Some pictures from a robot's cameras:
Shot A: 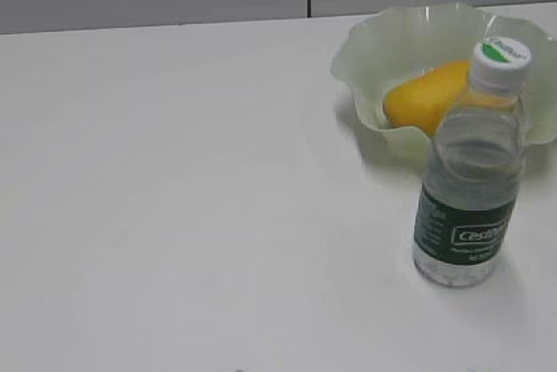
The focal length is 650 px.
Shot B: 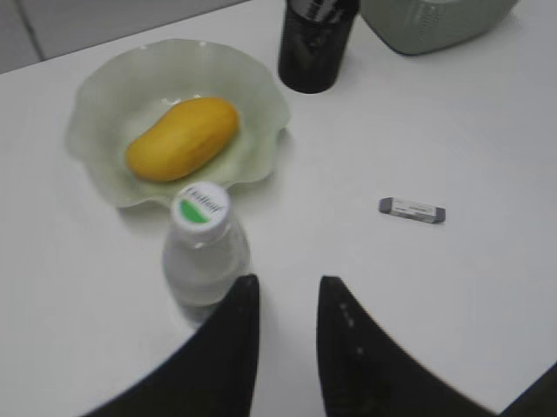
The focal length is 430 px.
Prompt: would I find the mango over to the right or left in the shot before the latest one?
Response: right

